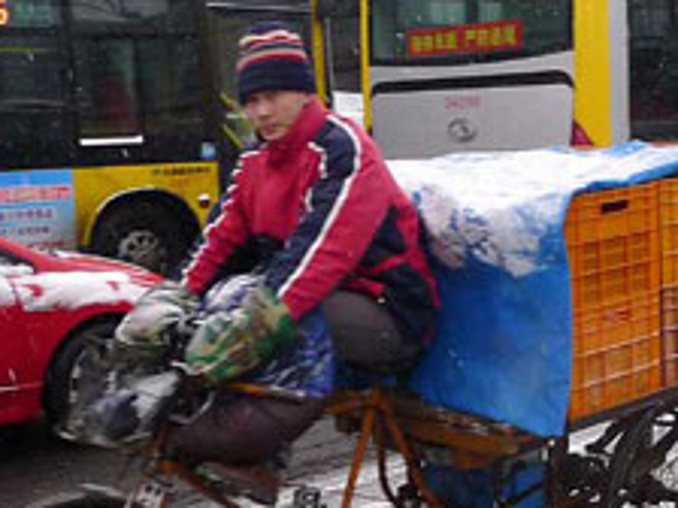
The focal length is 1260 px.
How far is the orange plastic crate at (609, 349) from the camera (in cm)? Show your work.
Edges: (605, 300), (605, 412)
Real size ~ 33.3 cm
Apparent size = 412 - 300 = 112 px
Depth = focal length * real size / apparent size = 1260 * 33.3 / 112 = 374.6 cm
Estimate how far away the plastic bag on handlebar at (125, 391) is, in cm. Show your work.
Edges: (116, 342), (73, 442)
Real size ~ 27.0 cm
Apparent size = sqrt((116 - 73)**2 + (442 - 342)**2) = 109 px
Depth = focal length * real size / apparent size = 1260 * 27.0 / 109 = 312.1 cm
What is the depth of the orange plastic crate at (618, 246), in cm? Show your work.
Edges: (611, 189), (611, 320)
Real size ~ 38.5 cm
Apparent size = 320 - 189 = 131 px
Depth = focal length * real size / apparent size = 1260 * 38.5 / 131 = 370.3 cm
